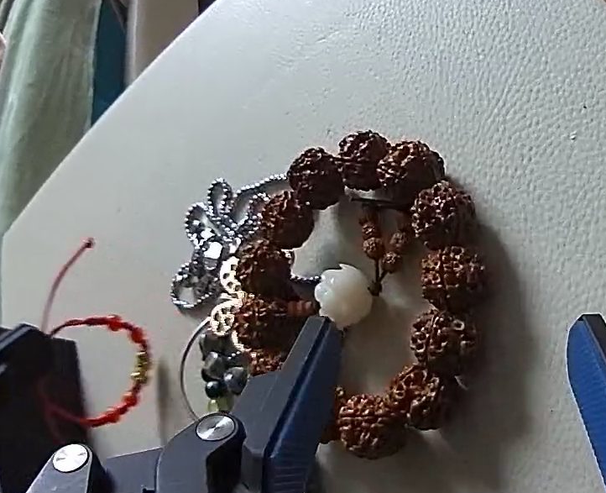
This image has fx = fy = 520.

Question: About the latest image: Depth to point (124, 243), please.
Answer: 26.5 cm

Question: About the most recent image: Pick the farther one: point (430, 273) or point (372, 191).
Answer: Point (372, 191)

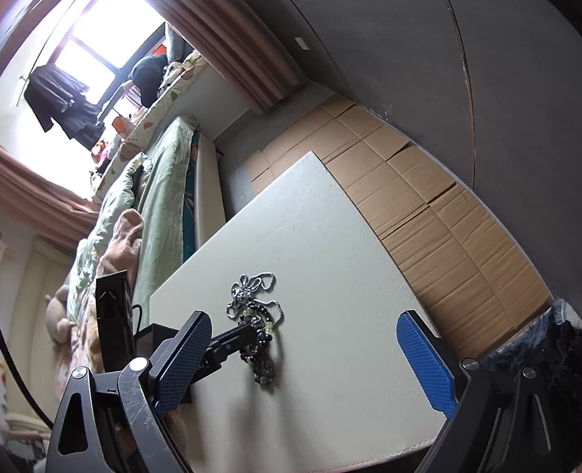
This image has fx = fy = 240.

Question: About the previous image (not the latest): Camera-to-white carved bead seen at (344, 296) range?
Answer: 15.4 cm

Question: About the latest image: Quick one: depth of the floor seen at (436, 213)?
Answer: 61.7 cm

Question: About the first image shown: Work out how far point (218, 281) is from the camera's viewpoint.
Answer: 20.7 cm

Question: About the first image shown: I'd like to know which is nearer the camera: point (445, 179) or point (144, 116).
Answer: Point (445, 179)

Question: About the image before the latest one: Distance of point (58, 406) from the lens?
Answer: 25.9 cm

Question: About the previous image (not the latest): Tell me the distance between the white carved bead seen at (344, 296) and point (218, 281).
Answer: 7.1 cm

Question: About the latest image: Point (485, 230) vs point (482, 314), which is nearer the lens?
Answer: Point (482, 314)

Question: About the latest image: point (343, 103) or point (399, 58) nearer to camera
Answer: Point (399, 58)

